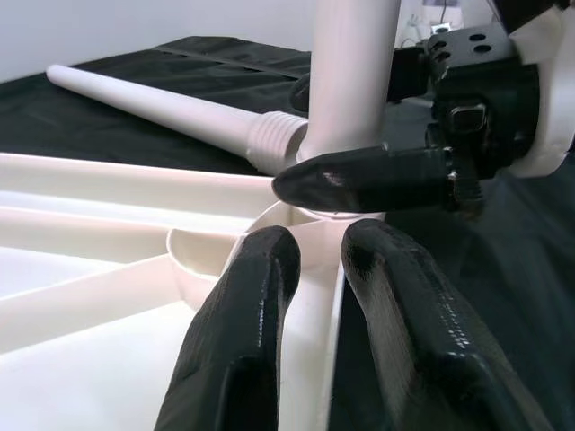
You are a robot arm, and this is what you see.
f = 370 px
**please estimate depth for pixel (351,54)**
14.6 cm.

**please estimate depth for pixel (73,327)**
17.2 cm.

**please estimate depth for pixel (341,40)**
14.5 cm.

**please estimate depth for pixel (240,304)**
6.3 cm.

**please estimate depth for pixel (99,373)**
14.4 cm.

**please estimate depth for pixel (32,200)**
24.2 cm.

